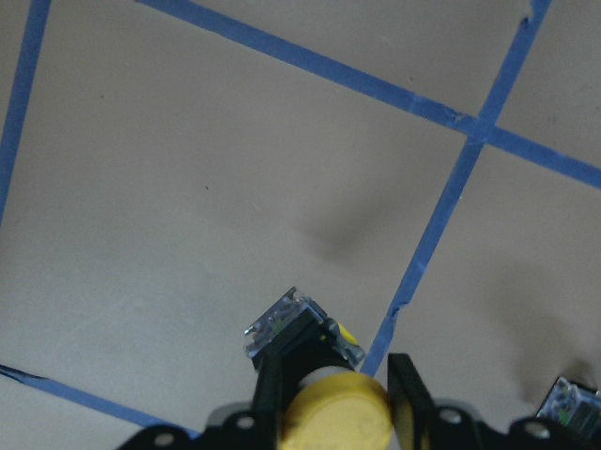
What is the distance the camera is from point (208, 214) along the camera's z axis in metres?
0.251

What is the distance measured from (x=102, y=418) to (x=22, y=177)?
160 millimetres

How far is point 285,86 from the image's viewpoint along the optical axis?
0.232m

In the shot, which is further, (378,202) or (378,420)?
(378,202)

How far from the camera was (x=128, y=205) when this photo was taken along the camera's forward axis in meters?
0.251

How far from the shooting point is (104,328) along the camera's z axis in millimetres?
270

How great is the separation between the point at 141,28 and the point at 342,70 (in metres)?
0.108

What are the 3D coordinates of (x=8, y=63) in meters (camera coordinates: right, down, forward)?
(-0.159, -0.089, 0.235)

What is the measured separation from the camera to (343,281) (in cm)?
25.6

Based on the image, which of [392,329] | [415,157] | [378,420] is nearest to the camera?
[378,420]

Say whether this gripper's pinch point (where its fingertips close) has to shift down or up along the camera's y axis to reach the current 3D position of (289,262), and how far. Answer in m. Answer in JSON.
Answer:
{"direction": "up", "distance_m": 0.037}

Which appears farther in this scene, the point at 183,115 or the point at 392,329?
the point at 392,329

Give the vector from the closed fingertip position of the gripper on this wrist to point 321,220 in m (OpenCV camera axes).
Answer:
(-0.001, -0.061, 0.088)

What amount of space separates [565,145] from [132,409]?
302mm

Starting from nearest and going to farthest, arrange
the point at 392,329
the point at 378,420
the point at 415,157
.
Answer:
1. the point at 378,420
2. the point at 415,157
3. the point at 392,329

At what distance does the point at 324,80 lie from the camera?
0.231 m

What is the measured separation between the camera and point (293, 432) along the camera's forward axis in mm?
136

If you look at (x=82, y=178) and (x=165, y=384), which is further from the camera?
(x=165, y=384)

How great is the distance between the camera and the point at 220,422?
114 mm

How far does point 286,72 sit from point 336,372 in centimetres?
15.6

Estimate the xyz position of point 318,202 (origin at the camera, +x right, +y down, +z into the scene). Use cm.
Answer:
(1.0, -1.4, 24.6)

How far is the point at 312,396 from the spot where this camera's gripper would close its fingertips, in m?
0.022

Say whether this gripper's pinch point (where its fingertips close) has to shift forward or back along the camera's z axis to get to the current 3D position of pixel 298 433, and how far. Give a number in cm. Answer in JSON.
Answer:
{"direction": "back", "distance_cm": 2.5}

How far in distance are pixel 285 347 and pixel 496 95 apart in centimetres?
16.8

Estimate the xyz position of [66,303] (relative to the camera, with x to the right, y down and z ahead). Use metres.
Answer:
(-0.144, 0.047, 0.267)

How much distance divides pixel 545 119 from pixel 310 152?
126 mm

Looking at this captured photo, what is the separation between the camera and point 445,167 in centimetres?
23.8
